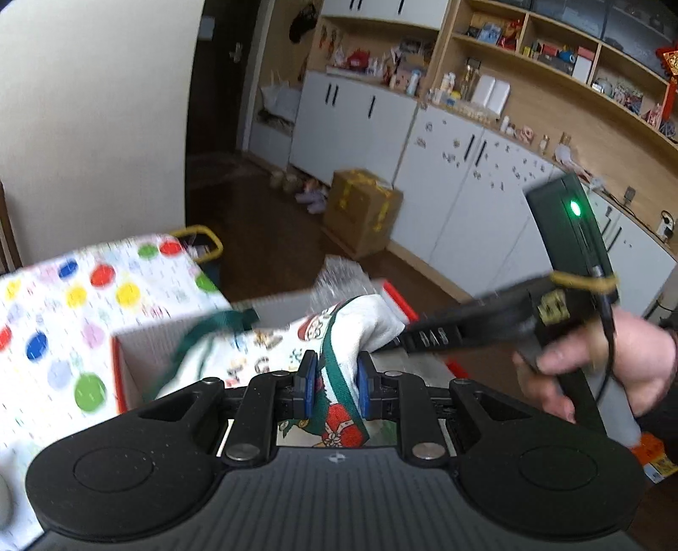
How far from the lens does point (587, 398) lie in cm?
14.8

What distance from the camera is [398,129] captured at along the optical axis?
1703 millimetres

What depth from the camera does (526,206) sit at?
134.8 cm

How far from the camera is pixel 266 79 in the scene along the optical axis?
2.406 metres

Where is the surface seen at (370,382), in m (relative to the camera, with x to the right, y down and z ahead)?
(0.012, 0.035, 0.108)

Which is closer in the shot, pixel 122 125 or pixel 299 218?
pixel 122 125

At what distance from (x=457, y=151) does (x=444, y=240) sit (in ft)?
1.680

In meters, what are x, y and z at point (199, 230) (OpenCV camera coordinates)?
(-0.601, -0.229, 1.298)

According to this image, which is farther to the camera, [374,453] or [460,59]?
[460,59]

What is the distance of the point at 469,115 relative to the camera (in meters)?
1.459

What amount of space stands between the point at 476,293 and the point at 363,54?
192.0 cm

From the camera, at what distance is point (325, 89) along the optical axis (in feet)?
6.409

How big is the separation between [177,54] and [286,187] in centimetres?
160.0

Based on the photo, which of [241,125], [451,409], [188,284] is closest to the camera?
[451,409]

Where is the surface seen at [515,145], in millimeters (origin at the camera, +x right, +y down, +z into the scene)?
(889, -679, 1279)

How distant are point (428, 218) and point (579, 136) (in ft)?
3.514

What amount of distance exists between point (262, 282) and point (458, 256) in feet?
3.576

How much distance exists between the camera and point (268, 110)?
256.4 cm

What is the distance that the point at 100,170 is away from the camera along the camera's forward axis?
84.5 cm

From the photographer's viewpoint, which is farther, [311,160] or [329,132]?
[311,160]

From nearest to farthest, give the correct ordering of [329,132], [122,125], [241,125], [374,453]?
[374,453] < [122,125] < [329,132] < [241,125]

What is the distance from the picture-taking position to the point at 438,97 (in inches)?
60.04

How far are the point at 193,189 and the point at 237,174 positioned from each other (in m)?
0.483
